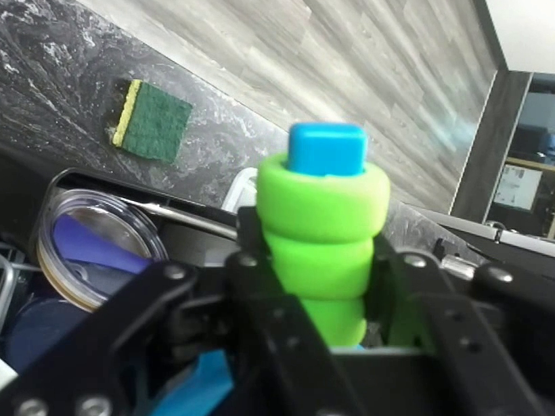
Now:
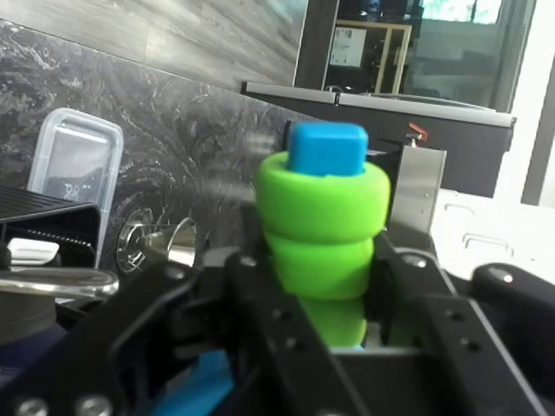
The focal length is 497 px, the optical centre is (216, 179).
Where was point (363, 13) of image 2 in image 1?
[540, 155]
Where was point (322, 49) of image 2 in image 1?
[487, 183]
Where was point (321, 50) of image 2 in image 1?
[485, 184]
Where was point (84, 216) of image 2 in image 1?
hidden
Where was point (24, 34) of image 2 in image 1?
[239, 108]
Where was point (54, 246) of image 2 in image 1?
hidden
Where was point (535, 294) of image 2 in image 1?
on the gripper
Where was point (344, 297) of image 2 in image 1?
moved
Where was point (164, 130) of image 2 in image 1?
hidden
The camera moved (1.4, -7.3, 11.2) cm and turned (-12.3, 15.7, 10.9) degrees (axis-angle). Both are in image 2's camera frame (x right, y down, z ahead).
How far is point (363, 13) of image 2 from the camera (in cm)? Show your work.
Same point in image 1: (540, 155)
Lens distortion: small
Without the rotation = (540, 155) rotated by (12.3, -15.7, -10.9) degrees = (363, 11)
Parallax in y = 11 − 13 = -2 px, too small to triangulate
Depth by eye ≈ 479.0 cm
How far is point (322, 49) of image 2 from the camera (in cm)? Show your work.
Same point in image 1: (487, 183)
Lens distortion: small
Without the rotation = (487, 183) rotated by (12.3, -15.7, -10.9) degrees = (322, 44)
Parallax in y = 44 − 49 = -5 px, too small to triangulate
Depth by eye ≈ 475.9 cm
